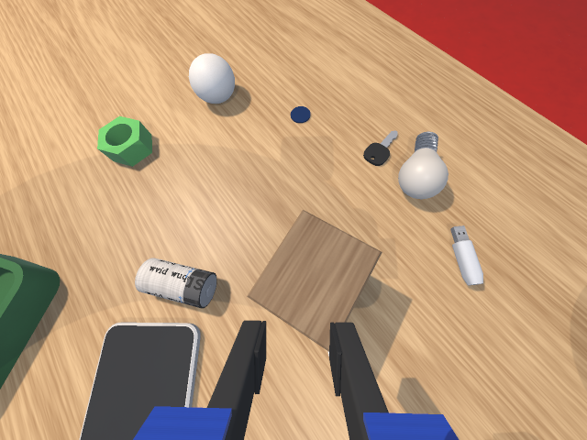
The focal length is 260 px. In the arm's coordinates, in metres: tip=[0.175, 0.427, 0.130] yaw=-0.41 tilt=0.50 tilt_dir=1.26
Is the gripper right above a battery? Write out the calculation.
Battery: at (176, 282)
Going straight down, the gripper lands at: (304, 329)
Offset right in the image ≈ -0.088 m
Offset up in the image ≈ 0.028 m
Image right, in the arm's axes = (cos(yaw), sin(yaw)) = (cos(-0.41), sin(-0.41)) = (0.917, -0.399)
Image up, in the arm's axes = (-sin(yaw), cos(yaw)) = (0.399, 0.917)
Move = offset right · image right + offset up · image up = -0.088 · (0.917, -0.399) + 0.028 · (0.399, 0.917) = (-0.070, 0.061) m
New position = tip + move = (0.175, 0.427) + (-0.070, 0.061) = (0.105, 0.488) m
Length of the move = √((-0.070)² + 0.061²) = 0.093 m
Lined up (within 0.02 m)? 0.093 ≥ 0.02, so no
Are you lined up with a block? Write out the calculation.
Block: at (315, 277)
Going straight down, the gripper lands at: (304, 329)
Offset right in the image ≈ 0.006 m
Offset up in the image ≈ 0.028 m
Image right, in the arm's axes = (cos(yaw), sin(yaw)) = (cos(-0.41), sin(-0.41)) = (0.917, -0.399)
Image up, in the arm's axes = (-sin(yaw), cos(yaw)) = (0.399, 0.917)
Move = offset right · image right + offset up · image up = 0.006 · (0.917, -0.399) + 0.028 · (0.399, 0.917) = (0.017, 0.023) m
New position = tip + move = (0.175, 0.427) + (0.017, 0.023) = (0.192, 0.450) m
Length of the move = √(0.017² + 0.023²) = 0.029 m
Lined up (within 0.02 m)? 0.029 ≥ 0.02, so no
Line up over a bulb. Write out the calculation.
Bulb: at (424, 169)
Going straight down, the gripper lands at: (304, 329)
Offset right in the image ≈ 0.086 m
Offset up in the image ≈ 0.110 m
Image right, in the arm's axes = (cos(yaw), sin(yaw)) = (cos(-0.41), sin(-0.41)) = (0.917, -0.399)
Image up, in the arm's axes = (-sin(yaw), cos(yaw)) = (0.399, 0.917)
Move = offset right · image right + offset up · image up = 0.086 · (0.917, -0.399) + 0.110 · (0.399, 0.917) = (0.123, 0.067) m
New position = tip + move = (0.175, 0.427) + (0.123, 0.067) = (0.298, 0.494) m
Length of the move = √(0.123² + 0.067²) = 0.140 m
Lined up before the move (within 0.02 m)? 0.140 ≥ 0.02, so no
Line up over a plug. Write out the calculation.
Plug: at (466, 257)
Going straight down, the gripper lands at: (304, 329)
Offset right in the image ≈ 0.115 m
Offset up in the image ≈ 0.050 m
Image right, in the arm's axes = (cos(yaw), sin(yaw)) = (cos(-0.41), sin(-0.41)) = (0.917, -0.399)
Image up, in the arm's axes = (-sin(yaw), cos(yaw)) = (0.399, 0.917)
Move = offset right · image right + offset up · image up = 0.115 · (0.917, -0.399) + 0.050 · (0.399, 0.917) = (0.125, 0.000) m
New position = tip + move = (0.175, 0.427) + (0.125, 0.000) = (0.300, 0.427) m
Length of the move = √(0.125² + 0.000²) = 0.125 m
Lined up before the move (within 0.02 m)? 0.125 ≥ 0.02, so no
